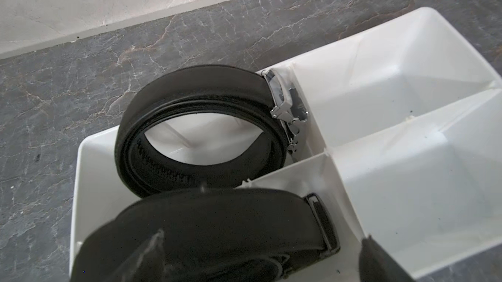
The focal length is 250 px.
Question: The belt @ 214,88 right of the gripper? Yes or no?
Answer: no

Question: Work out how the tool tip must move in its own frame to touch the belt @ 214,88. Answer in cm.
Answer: It's 3.6 cm to the left, 2.4 cm up and 9.2 cm forward in the gripper's frame.

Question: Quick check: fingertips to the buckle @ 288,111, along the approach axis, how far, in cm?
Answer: Roughly 9.9 cm.

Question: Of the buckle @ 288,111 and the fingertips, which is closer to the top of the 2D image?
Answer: The buckle @ 288,111 is nearer the top of the 2D image than the fingertips.

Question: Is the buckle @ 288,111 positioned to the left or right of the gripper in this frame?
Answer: Should be right.

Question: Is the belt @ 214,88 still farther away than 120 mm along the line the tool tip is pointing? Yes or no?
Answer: no

